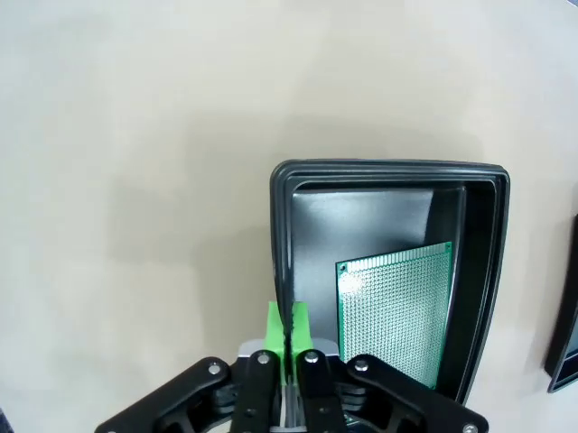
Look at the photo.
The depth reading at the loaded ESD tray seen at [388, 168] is 129 millimeters.
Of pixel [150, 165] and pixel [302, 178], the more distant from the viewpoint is pixel [150, 165].
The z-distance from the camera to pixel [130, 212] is 186 millimeters.
